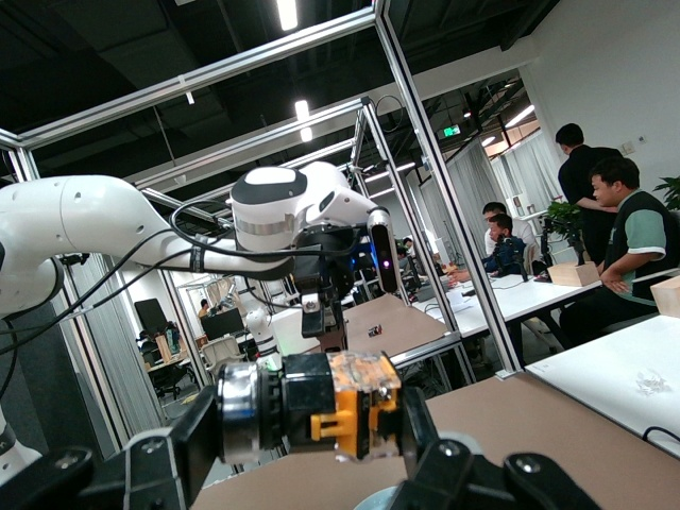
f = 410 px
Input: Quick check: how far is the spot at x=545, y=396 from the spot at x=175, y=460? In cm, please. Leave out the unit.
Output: 110
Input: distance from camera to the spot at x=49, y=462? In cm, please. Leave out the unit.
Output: 10
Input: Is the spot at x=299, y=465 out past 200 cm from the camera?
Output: no
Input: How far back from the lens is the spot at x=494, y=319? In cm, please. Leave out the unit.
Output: 124
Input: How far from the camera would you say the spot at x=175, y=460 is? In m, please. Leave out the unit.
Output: 0.11
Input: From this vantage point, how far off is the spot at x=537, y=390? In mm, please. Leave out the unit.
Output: 1067
